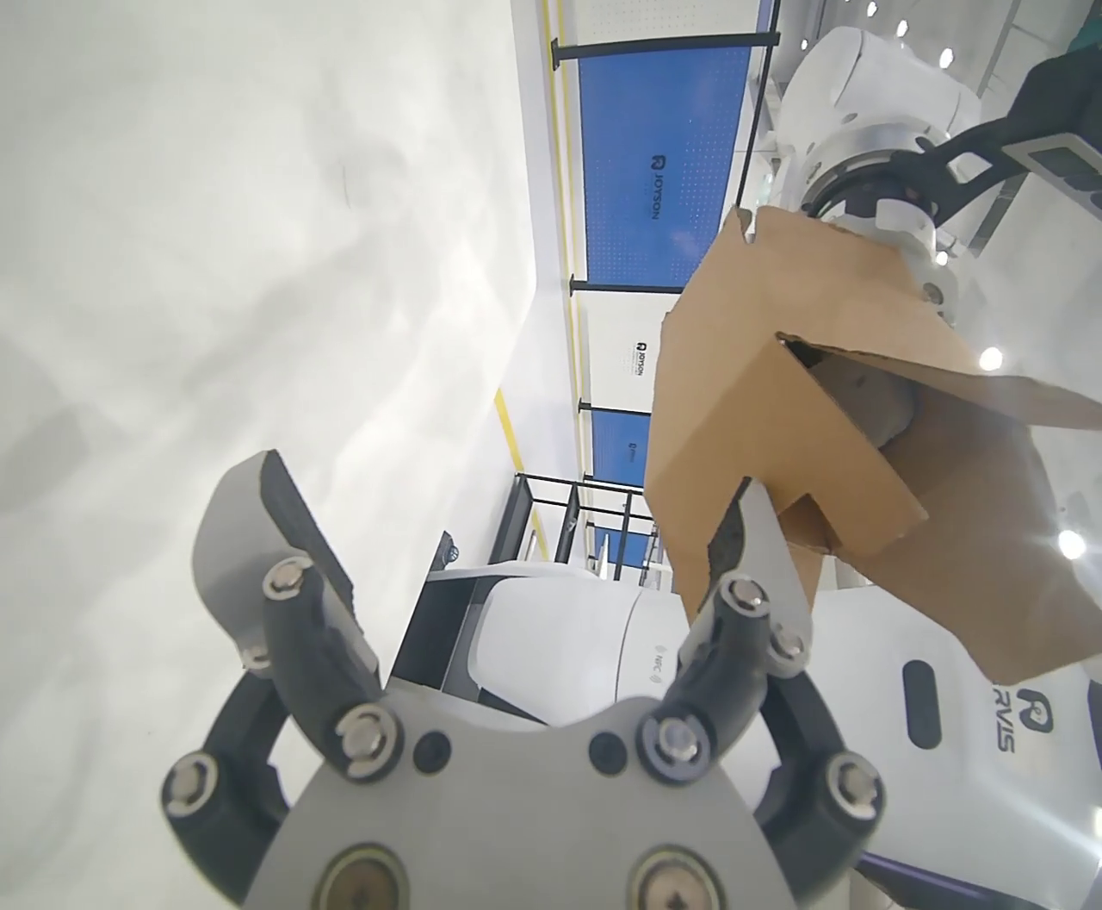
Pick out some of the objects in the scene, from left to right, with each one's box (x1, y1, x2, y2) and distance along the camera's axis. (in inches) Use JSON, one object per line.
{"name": "blue partition panel", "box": [579, 47, 751, 286], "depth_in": 95.0}
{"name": "blue partition panel", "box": [591, 408, 650, 487], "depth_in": 184.8}

